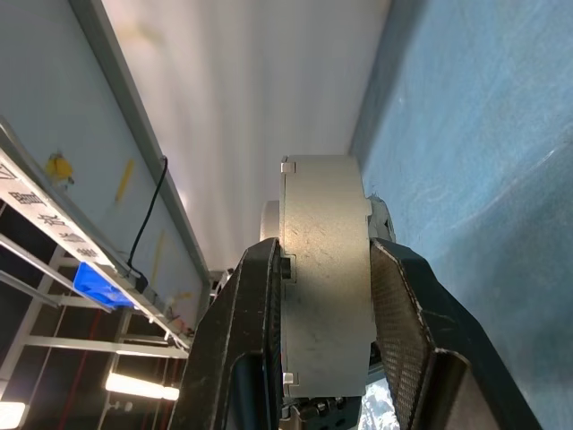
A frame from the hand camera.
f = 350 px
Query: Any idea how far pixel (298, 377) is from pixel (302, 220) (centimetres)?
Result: about 4.5 centimeters
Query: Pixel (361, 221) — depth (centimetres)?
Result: about 10.0 centimeters
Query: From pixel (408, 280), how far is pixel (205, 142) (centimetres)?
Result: about 81.1 centimeters
